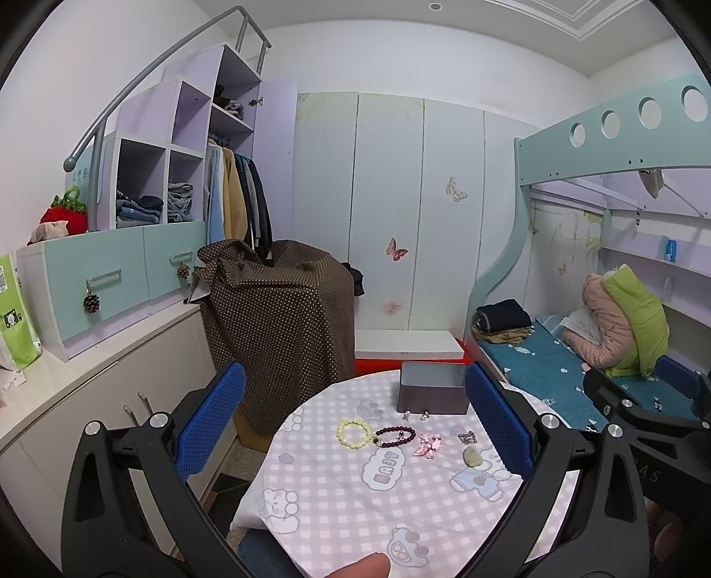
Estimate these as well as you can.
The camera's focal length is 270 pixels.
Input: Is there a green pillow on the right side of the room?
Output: Yes, there is.
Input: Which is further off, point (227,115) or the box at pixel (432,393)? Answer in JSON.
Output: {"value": "point (227,115)"}
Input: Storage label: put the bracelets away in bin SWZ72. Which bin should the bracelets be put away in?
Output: Bin SWZ72
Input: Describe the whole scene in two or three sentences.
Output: A small bedroom has a round table in the middle, covered with a checked cloth and holding a few small trinkets. Shelves and drawers with clothes stand on the left, and a bed with pillows sits under a pale blue frame on the right. Dark gripper jaws with blue pads reach in from the bottom of the view.
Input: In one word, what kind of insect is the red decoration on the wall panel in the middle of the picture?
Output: Butterfly
